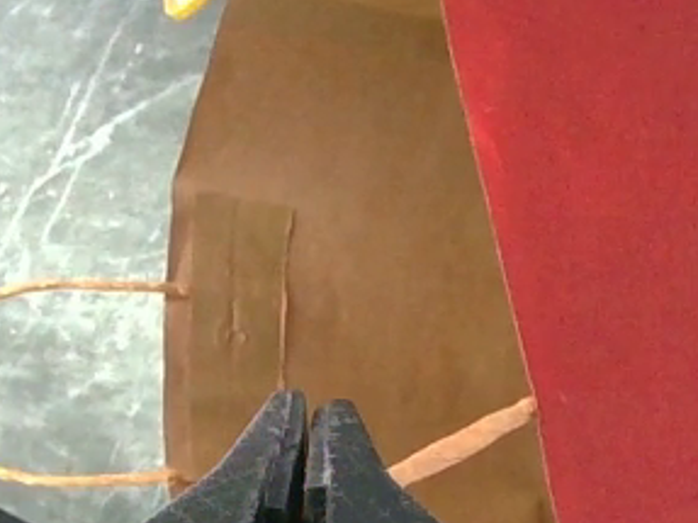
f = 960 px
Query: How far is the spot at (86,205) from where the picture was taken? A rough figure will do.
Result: About 635 millimeters.
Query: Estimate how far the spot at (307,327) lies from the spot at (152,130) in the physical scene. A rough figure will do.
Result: About 287 millimeters.
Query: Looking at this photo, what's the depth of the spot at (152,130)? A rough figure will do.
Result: About 617 millimeters.
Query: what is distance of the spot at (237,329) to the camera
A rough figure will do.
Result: About 368 millimeters.
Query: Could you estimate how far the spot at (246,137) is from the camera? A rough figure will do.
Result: About 359 millimeters.
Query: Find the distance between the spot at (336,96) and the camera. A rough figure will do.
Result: About 348 millimeters.
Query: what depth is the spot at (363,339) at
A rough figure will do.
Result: About 379 millimeters.
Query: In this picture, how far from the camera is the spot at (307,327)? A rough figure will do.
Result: About 376 millimeters.
